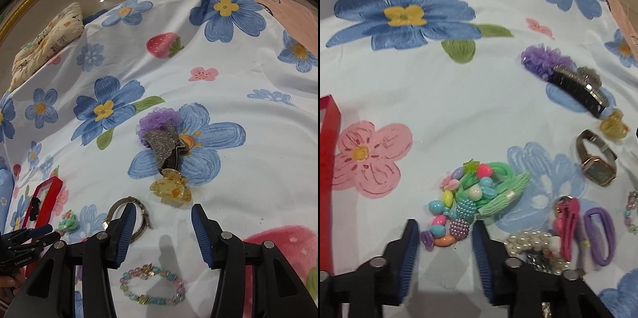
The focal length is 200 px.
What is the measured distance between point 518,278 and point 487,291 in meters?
0.02

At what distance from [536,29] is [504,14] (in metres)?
0.08

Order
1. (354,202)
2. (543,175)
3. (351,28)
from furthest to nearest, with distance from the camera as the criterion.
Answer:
(351,28) → (543,175) → (354,202)

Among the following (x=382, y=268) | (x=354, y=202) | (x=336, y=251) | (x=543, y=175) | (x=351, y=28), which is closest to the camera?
(x=382, y=268)

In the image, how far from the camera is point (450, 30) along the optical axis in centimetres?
27.9

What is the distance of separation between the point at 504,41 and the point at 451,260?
1.090 ft

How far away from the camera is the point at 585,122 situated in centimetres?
22.0

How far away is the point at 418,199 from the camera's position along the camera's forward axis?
0.13 m

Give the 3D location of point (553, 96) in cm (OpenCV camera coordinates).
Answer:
(9.8, -8.2, 23.4)

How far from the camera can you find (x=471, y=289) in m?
0.11

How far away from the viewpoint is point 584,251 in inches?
4.96

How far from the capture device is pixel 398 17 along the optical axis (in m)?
0.27

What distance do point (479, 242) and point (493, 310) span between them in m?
0.05

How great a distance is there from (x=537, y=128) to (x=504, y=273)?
153mm

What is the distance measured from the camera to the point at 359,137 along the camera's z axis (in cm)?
15.0

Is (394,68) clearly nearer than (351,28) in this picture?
Yes

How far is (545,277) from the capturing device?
71 mm

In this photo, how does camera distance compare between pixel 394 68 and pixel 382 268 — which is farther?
pixel 394 68

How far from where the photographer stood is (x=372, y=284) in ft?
0.18

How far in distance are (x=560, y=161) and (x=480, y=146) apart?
0.260 feet

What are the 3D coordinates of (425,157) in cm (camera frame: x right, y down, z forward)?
(-4.2, -0.1, 15.1)

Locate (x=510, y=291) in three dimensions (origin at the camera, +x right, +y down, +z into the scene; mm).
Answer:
(15, 51, 64)

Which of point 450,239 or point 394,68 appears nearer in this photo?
point 450,239
